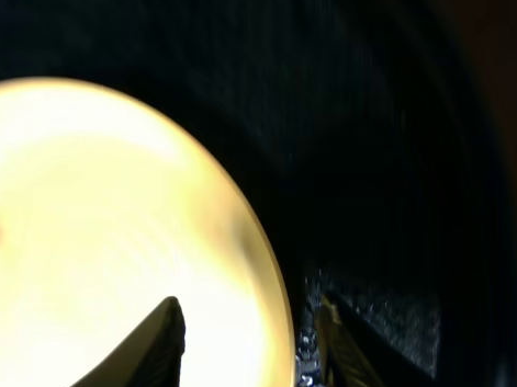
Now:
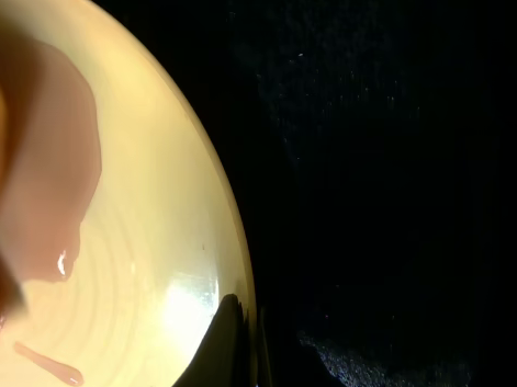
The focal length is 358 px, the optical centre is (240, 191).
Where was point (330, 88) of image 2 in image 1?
[272, 95]
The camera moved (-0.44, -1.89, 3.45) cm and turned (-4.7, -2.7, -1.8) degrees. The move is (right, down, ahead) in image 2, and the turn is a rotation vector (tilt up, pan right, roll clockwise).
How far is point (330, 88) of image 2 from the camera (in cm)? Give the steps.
In image 1: (272, 95)
Lens distortion: small
With the camera's turn undone = (272, 95) rotated by (4.7, 2.7, 1.8) degrees = (294, 63)
Parallax in x = 294 - 330 = -36 px
Pixels from centre = 294 - 240 = 54 px
Depth = (focal length * move right - pixels from centre * move ahead) / parallax = (358 * (-0.44) - 54 * 3.45) / (-36) = (-157.52 - 186.3) / (-36) = -343.82 / (-36) = 9.6 cm
